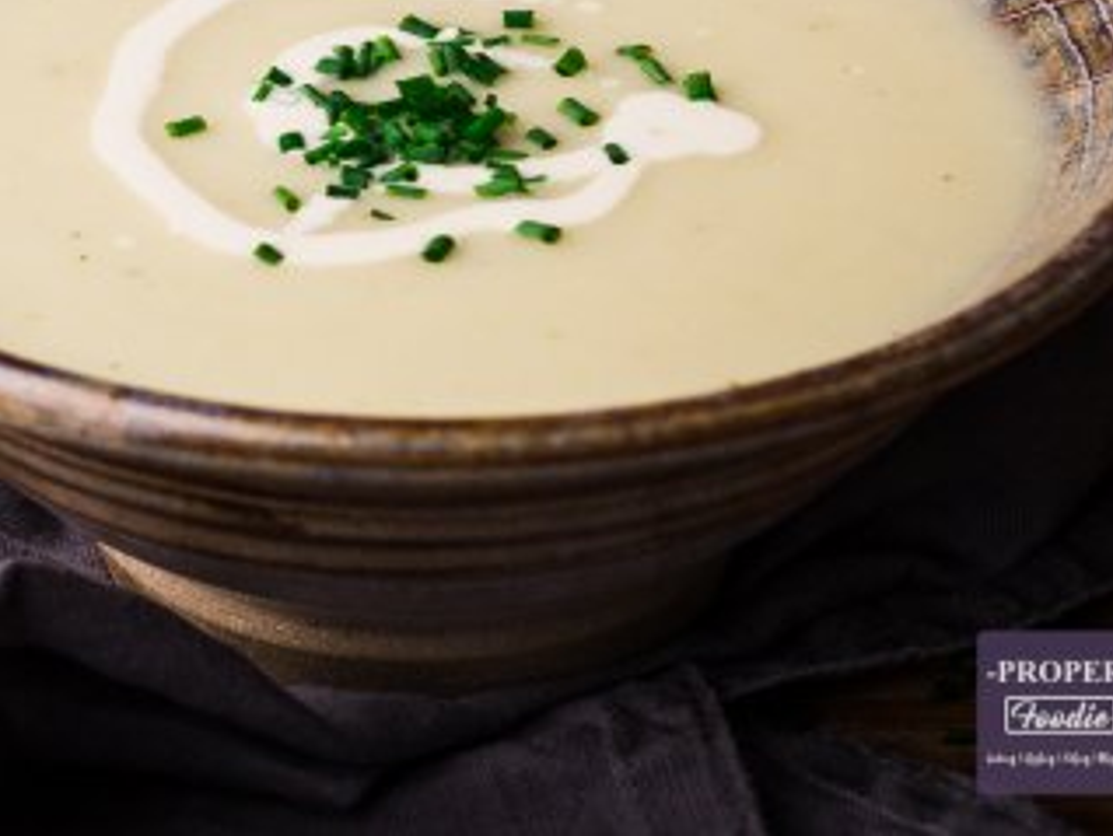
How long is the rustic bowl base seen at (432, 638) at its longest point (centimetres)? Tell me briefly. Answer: Roughly 7.2 cm.
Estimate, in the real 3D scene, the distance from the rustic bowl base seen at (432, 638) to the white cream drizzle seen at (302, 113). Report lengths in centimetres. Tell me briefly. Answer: They're about 7.9 cm apart.
